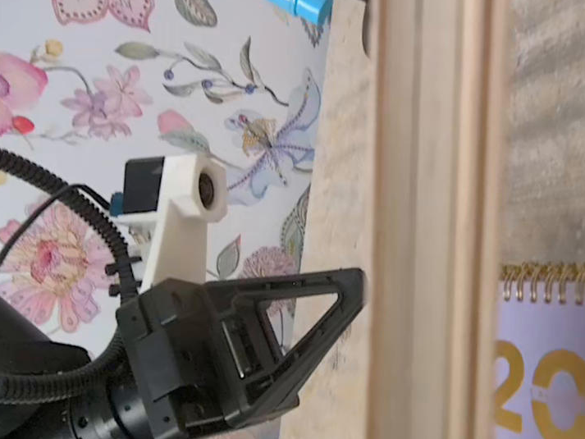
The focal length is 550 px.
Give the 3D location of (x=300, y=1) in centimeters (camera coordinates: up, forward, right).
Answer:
(16.3, 47.8, 1.2)

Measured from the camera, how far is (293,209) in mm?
808

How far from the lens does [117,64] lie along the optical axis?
2.539ft

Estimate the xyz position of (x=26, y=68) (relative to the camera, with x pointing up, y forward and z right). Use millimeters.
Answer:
(159, 746, -302)

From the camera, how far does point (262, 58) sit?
2.682 ft

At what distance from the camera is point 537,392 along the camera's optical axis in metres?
0.214

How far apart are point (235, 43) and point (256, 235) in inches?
9.57

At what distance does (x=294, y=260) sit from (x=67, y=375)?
0.535 m

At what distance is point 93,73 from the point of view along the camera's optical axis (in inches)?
30.16

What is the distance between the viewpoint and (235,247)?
78.3 cm

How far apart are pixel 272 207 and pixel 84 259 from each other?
243mm

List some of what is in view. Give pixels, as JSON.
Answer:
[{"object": "peach calendar", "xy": [431, 221]}]

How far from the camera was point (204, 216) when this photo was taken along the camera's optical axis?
0.315 metres

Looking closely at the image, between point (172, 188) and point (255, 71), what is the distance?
0.528m

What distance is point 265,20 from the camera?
0.822 meters
